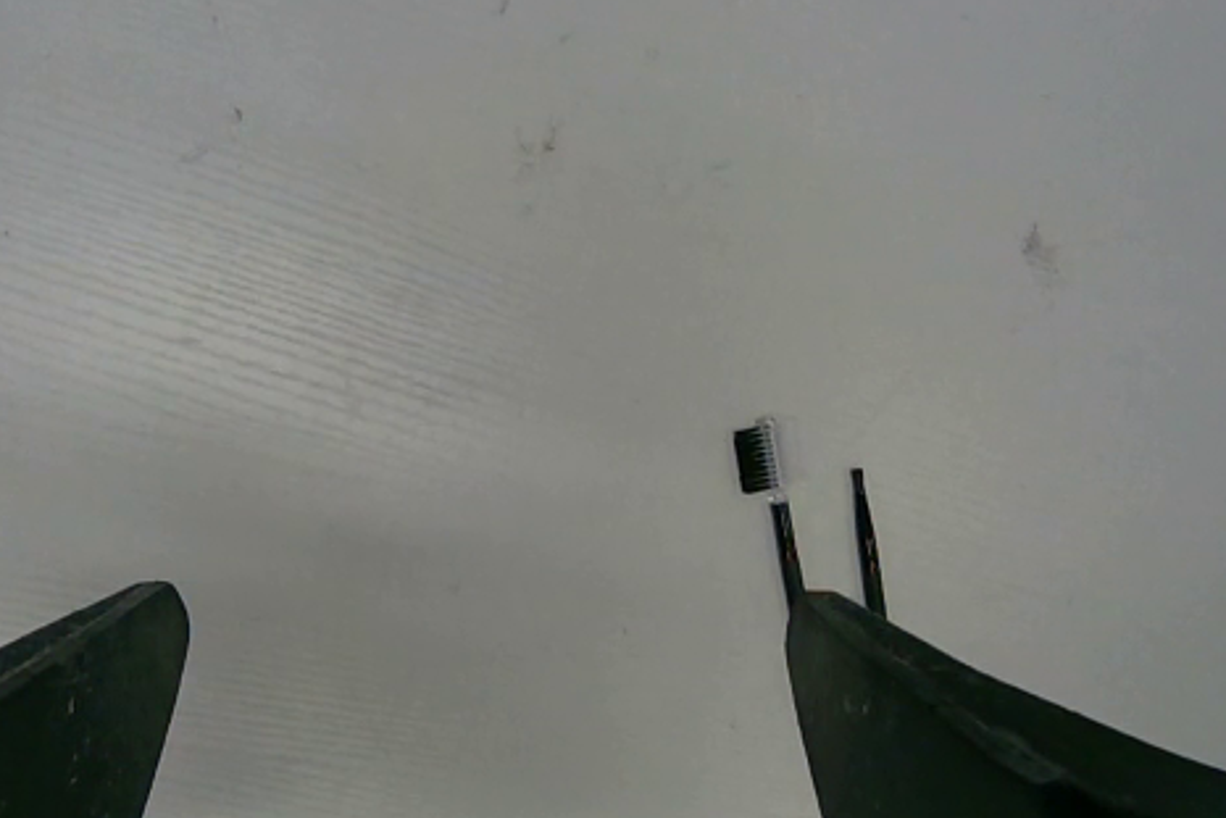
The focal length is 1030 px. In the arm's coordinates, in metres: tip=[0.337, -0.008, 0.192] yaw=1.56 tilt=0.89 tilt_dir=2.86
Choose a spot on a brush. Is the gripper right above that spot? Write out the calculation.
Brush: at (759, 466)
Spot straight below the gripper: (335, 525)
Offset right in the picture ≈ 0.142 m
Offset up in the picture ≈ 0.017 m
Picture right, in the arm's axes = (cos(yaw), sin(yaw)) = (cos(1.56), sin(1.56)) = (0.011, 1.000)
Picture up, in the arm's axes = (-sin(yaw), cos(yaw)) = (-1.000, 0.011)
Move = offset right * picture right + offset up * picture up = 0.142 * (0.011, 1.000) + 0.017 * (-1.000, 0.011) = (-0.015, 0.142) m
Target = tip + move = (0.337, -0.008) + (-0.015, 0.142) = (0.322, 0.134) m
Distance to move = sqrt((-0.015)^2 + 0.142^2) = 0.143 m
Lined up (within 0.02 m)? 0.143 >= 0.02, so no
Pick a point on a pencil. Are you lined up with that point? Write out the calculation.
Pencil: at (864, 532)
Spot straight below the gripper: (335, 525)
Offset right in the picture ≈ 0.185 m
Offset up in the picture ≈ -0.007 m
Picture right, in the arm's axes = (cos(yaw), sin(yaw)) = (cos(1.56), sin(1.56)) = (0.011, 1.000)
Picture up, in the arm's axes = (-sin(yaw), cos(yaw)) = (-1.000, 0.011)
Move = offset right * picture right + offset up * picture up = 0.185 * (0.011, 1.000) + (-0.007) * (-1.000, 0.011) = (0.009, 0.185) m
Target = tip + move = (0.337, -0.008) + (0.009, 0.185) = (0.346, 0.177) m
Distance to move = sqrt(0.009^2 + 0.185^2) = 0.185 m
Lined up (within 0.02 m)? 0.185 >= 0.02, so no
